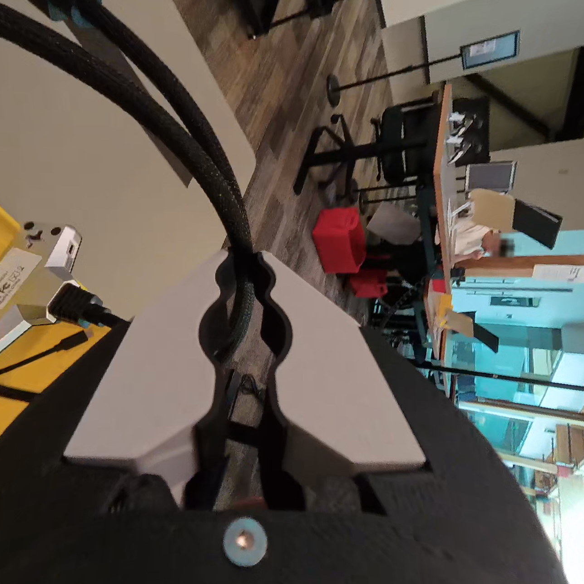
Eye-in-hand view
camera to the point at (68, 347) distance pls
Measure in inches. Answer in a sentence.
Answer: The depth of the point at (68, 347) is 12.1 inches.
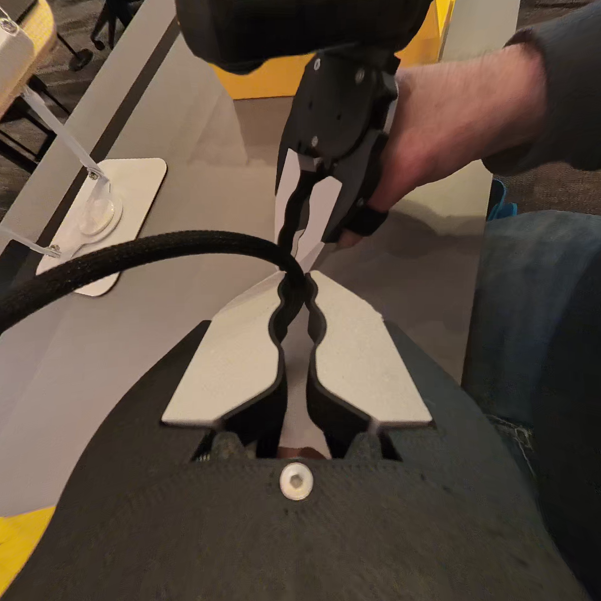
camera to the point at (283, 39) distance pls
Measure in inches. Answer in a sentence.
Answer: The depth of the point at (283, 39) is 4.3 inches.
